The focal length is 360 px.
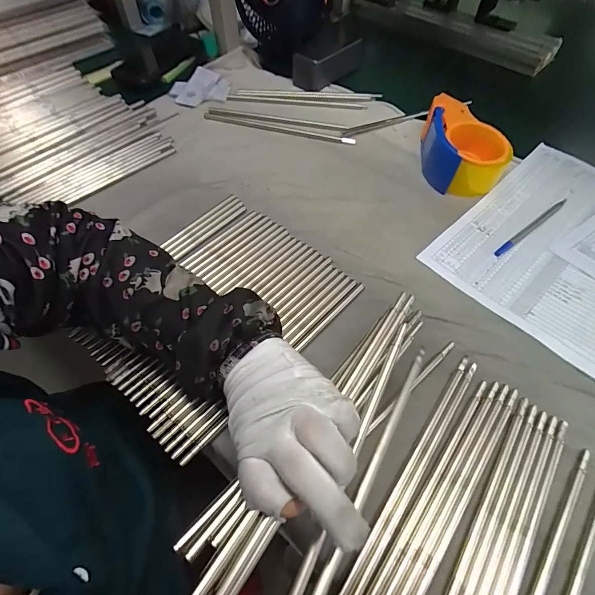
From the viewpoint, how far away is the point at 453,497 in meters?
0.271

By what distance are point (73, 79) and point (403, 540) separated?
2.743ft

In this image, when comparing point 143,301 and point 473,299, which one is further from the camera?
point 473,299

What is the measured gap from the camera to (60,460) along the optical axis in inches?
8.62

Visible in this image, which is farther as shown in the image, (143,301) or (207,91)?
(207,91)

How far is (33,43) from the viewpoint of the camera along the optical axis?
25.16 inches

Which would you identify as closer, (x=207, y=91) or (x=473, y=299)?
(x=473, y=299)

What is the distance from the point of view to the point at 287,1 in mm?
598

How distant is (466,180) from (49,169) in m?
0.554

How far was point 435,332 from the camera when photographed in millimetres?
348

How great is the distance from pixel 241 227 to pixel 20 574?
0.343m

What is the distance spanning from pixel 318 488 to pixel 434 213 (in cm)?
37.2

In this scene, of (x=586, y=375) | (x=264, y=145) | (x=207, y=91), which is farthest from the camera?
(x=207, y=91)

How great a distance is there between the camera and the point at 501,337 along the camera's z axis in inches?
13.91

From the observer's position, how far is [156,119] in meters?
0.556

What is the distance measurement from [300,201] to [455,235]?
0.638 ft

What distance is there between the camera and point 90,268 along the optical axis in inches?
10.05

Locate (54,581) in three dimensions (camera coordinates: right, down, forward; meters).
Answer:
(-0.128, 0.149, 0.188)

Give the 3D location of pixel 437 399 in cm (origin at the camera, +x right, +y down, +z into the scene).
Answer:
(12.4, 9.0, 31.4)

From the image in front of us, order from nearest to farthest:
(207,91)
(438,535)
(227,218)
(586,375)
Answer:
(438,535) → (586,375) → (227,218) → (207,91)

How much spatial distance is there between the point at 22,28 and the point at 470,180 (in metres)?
0.784

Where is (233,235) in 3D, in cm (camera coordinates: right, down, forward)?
(-7.5, -7.3, 42.2)

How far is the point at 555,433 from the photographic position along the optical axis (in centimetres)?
29.6
